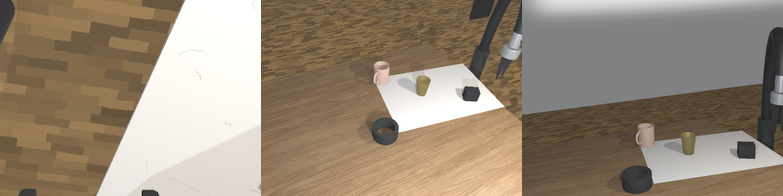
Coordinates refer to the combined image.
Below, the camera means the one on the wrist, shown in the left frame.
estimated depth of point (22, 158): 1334mm.
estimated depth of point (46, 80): 1186mm.
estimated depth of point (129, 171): 256mm.
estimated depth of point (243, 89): 230mm.
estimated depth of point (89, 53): 1150mm.
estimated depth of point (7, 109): 1227mm.
